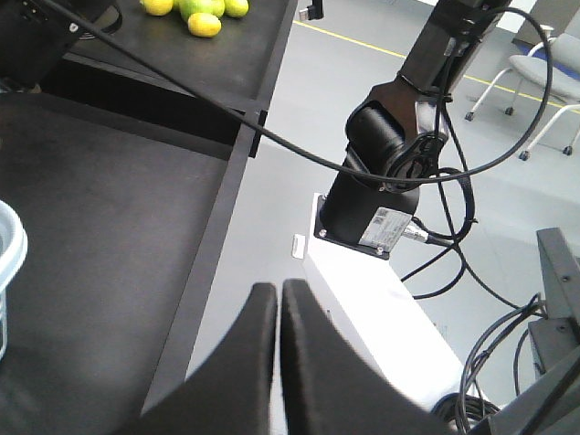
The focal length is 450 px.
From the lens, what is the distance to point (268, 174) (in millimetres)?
1933

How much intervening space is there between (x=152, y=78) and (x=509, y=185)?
7.432ft

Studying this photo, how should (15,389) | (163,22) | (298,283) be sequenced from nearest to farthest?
(298,283)
(15,389)
(163,22)

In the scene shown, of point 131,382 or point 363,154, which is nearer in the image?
point 131,382

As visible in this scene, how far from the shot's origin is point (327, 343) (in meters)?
0.086

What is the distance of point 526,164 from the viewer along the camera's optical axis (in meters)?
2.721

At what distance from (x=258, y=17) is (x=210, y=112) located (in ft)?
2.260

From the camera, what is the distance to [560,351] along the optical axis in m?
0.334

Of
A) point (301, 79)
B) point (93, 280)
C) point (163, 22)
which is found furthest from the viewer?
point (301, 79)

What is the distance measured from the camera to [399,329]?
0.443 m

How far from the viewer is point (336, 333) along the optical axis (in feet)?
0.299

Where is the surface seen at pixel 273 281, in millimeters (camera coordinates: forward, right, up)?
(1477, -53, -211)

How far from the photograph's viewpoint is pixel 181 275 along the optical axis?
0.529 m

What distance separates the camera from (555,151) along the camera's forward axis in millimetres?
2979

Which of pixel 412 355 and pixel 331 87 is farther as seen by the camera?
pixel 331 87

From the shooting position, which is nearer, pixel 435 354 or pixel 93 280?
pixel 435 354

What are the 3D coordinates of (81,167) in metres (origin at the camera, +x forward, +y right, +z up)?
(0.621, -0.289, 0.069)

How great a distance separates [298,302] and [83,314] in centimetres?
41.8

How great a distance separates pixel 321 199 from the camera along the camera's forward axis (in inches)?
22.29

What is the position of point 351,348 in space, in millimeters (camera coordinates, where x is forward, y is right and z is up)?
(85, 11, -24)

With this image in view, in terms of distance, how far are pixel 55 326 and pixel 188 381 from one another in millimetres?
429

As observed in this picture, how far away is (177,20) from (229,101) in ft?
1.706

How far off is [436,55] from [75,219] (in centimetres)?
44.4
